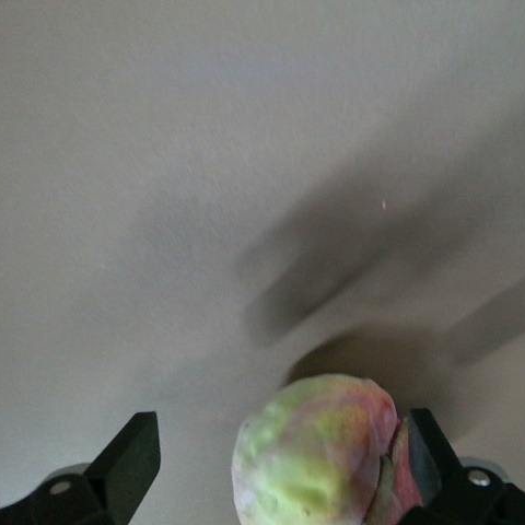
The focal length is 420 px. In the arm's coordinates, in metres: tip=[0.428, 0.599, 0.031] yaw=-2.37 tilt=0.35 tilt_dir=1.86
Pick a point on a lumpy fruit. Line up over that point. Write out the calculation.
Lumpy fruit: at (315, 453)
Spot straight below the gripper: (284, 418)
Offset right in the image ≈ 0.015 m
Offset up in the image ≈ 0.010 m (as if seen from straight overhead; perspective puts the point's pixel below the landing spot)
Image right, in the arm's axes = (cos(yaw), sin(yaw)) = (cos(-2.37), sin(-2.37)) = (-0.717, -0.697)
Image up, in the arm's axes = (-sin(yaw), cos(yaw)) = (0.697, -0.717)
Move = offset right × image right + offset up × image up = 0.015 × (-0.717, -0.697) + 0.010 × (0.697, -0.717) = (-0.004, -0.018) m
New position = tip + move = (0.428, 0.599) + (-0.004, -0.018) = (0.424, 0.581) m
Distance to move = √((-0.004)² + (-0.018)²) = 0.018 m
Lined up before moving (within 0.02 m)? 0.018 < 0.02, so yes
